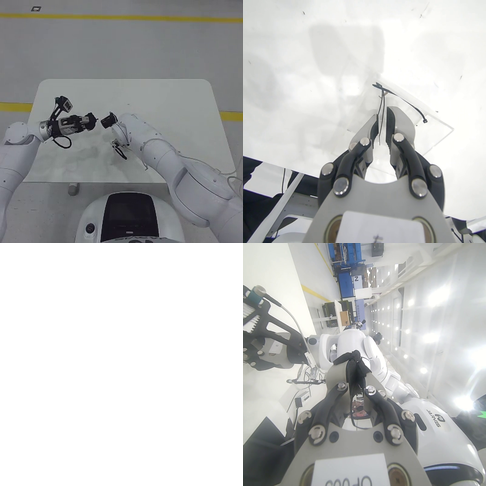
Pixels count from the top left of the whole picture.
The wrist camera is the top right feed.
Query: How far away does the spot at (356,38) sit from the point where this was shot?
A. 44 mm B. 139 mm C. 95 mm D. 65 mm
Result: C
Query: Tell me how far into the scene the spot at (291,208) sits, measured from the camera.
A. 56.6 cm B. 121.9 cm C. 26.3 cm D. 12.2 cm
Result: A
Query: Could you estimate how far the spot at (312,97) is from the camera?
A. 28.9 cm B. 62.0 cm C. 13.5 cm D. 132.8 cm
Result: C
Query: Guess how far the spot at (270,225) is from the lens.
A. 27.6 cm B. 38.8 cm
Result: B
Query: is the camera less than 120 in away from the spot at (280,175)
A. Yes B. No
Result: A
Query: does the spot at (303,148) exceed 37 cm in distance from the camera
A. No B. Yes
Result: A
